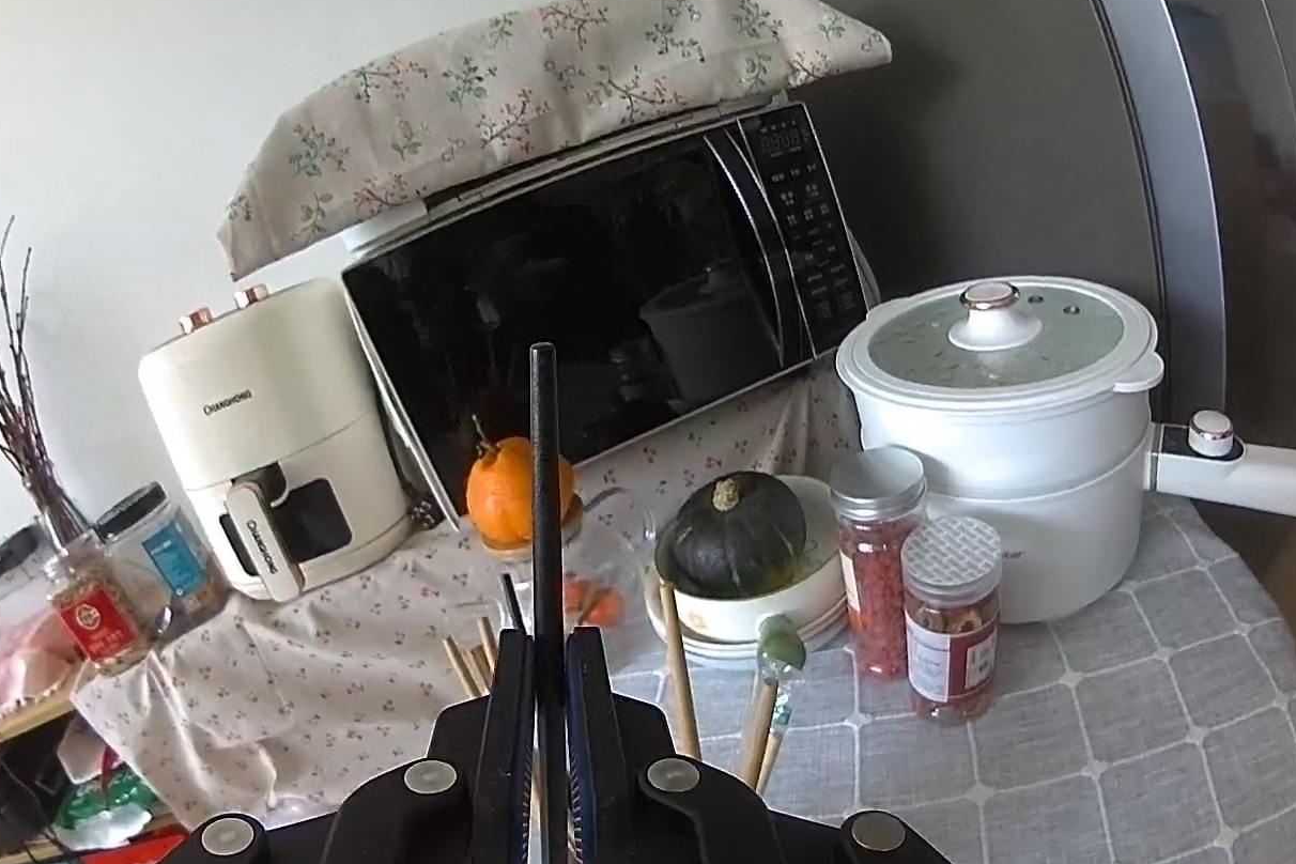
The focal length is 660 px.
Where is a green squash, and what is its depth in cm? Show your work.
Position in the image: (736, 540)
Edges: (730, 474), (730, 599)
Size in pixels = 599 - 474 = 125 px
Physical size: about 8.6 cm
Depth = focal length * physical size / size in pixels = 660 * 8.6 / 125 = 45.4 cm
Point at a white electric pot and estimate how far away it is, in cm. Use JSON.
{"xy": [1015, 386], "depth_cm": 29.2}
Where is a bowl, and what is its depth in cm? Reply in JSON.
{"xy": [813, 594], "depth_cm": 39.6}
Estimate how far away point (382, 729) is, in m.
0.665
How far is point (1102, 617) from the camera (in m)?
0.320
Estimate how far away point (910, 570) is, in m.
0.303
